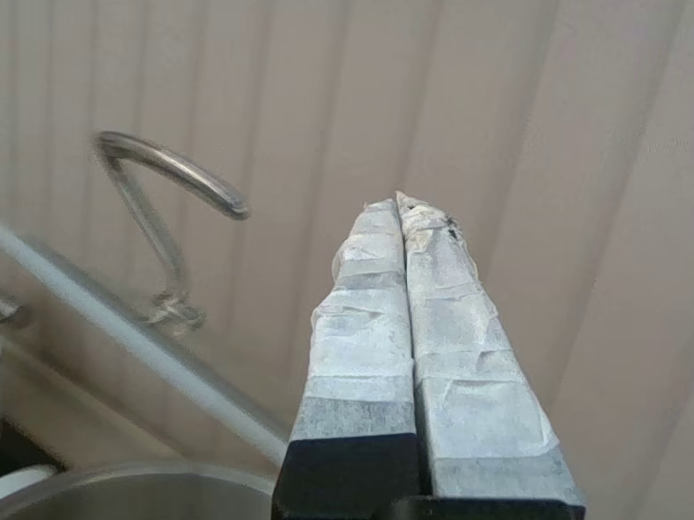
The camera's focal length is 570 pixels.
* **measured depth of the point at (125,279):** 569 millimetres
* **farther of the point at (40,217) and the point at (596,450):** the point at (40,217)
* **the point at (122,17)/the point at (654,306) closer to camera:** the point at (654,306)
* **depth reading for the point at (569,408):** 354 millimetres
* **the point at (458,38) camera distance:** 354 millimetres
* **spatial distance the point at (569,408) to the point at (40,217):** 579 millimetres
